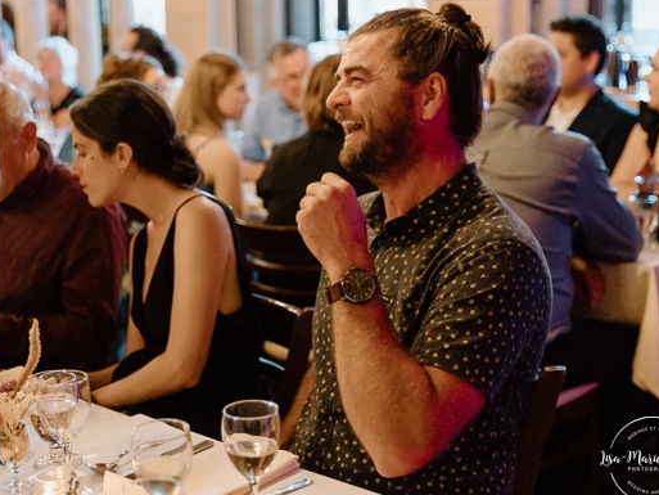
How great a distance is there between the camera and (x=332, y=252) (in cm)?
179

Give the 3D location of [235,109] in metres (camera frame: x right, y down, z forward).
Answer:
(-0.45, -0.67, 4.91)

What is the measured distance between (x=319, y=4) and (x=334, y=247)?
882 centimetres

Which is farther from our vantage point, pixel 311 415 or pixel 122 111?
pixel 122 111

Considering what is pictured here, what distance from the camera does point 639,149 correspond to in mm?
4618

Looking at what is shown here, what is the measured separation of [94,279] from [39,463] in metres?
1.13

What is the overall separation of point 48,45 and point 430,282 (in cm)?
572

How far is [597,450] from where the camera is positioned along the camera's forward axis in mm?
3385

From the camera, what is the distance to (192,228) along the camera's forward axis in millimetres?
2565

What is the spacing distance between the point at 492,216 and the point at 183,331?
98 cm

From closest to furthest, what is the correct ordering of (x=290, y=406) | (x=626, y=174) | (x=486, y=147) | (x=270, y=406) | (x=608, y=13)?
(x=270, y=406), (x=290, y=406), (x=486, y=147), (x=626, y=174), (x=608, y=13)

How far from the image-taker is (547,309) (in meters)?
1.84

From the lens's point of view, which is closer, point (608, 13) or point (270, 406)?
point (270, 406)

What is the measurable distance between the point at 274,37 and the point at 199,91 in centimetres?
543

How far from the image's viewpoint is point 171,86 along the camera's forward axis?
6342mm

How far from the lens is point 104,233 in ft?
9.56

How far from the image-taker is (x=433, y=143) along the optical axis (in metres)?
1.93

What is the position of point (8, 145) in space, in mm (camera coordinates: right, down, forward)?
(-902, -285, 2827)

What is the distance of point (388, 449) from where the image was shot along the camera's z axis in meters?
1.67

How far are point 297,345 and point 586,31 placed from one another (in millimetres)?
3410

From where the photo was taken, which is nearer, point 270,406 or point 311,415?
point 270,406

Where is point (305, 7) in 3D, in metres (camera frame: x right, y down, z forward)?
(-0.25, -2.42, 10.23)

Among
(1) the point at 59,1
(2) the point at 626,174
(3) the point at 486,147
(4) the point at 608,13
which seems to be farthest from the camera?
(1) the point at 59,1
